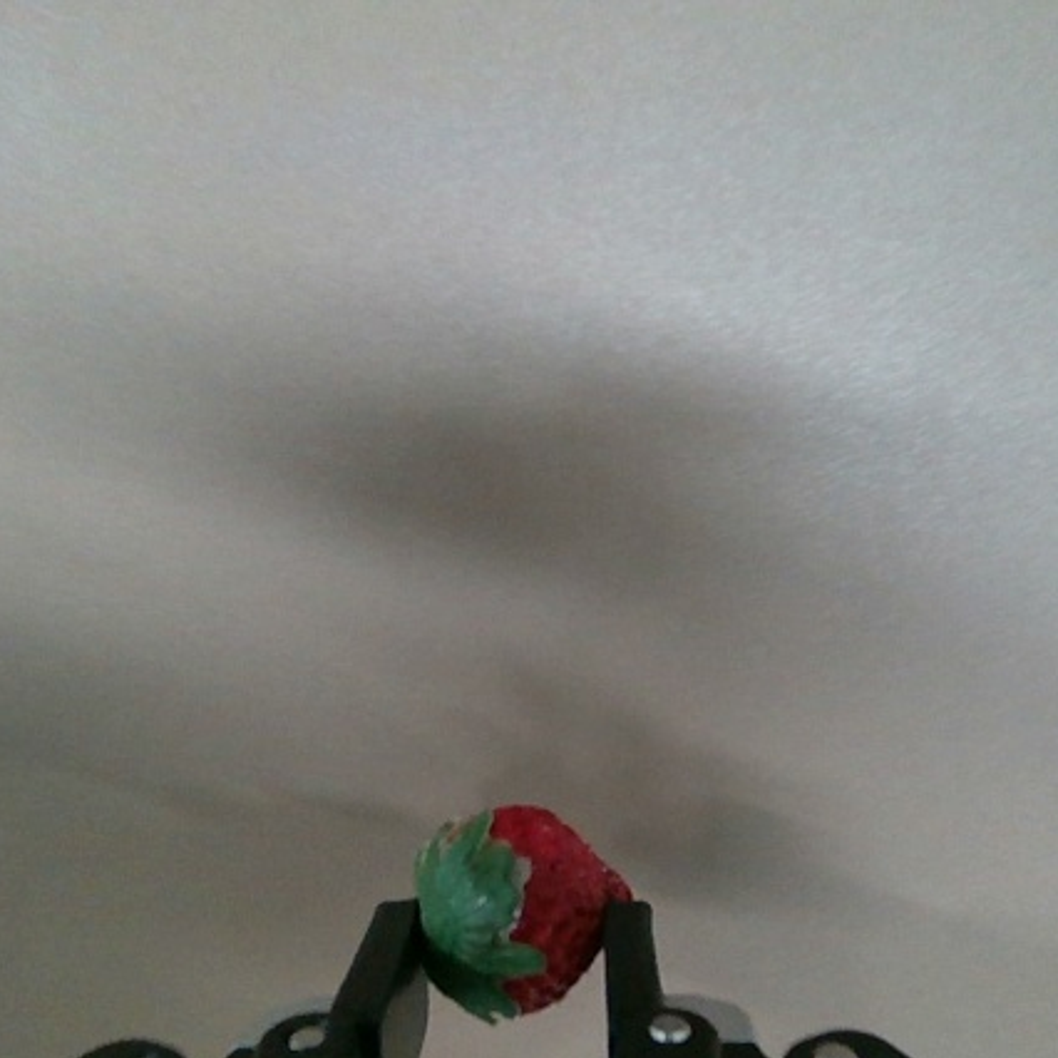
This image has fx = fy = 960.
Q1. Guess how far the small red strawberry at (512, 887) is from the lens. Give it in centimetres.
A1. The camera sees the small red strawberry at (512, 887) at a depth of 14.7cm.

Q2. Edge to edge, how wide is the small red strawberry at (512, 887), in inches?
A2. The small red strawberry at (512, 887) is roughly 1.3in across.

